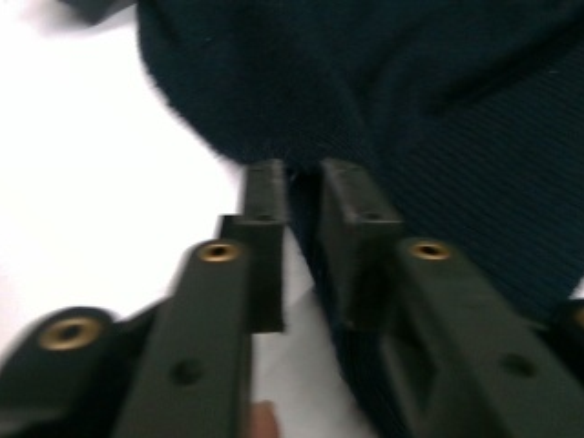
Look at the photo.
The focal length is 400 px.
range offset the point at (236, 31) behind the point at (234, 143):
1.4 in
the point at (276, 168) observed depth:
4.3 in
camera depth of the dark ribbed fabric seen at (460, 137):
5.8 in
